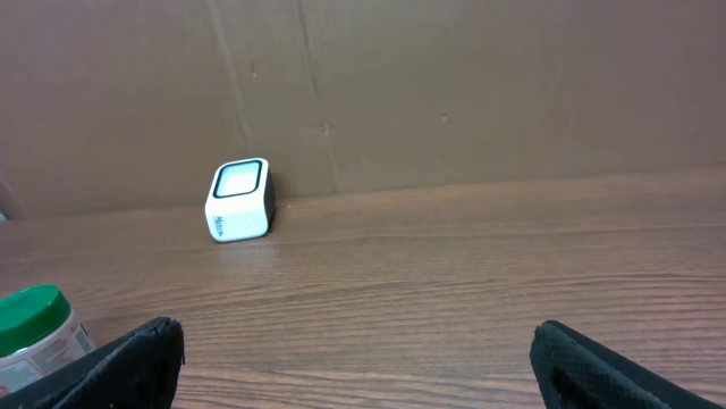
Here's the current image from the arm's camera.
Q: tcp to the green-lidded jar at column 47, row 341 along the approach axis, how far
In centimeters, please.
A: Estimated 16.6 centimeters.
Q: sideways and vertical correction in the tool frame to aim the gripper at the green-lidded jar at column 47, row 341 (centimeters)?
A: Move the gripper 27.5 centimeters to the left and 17.1 centimeters down.
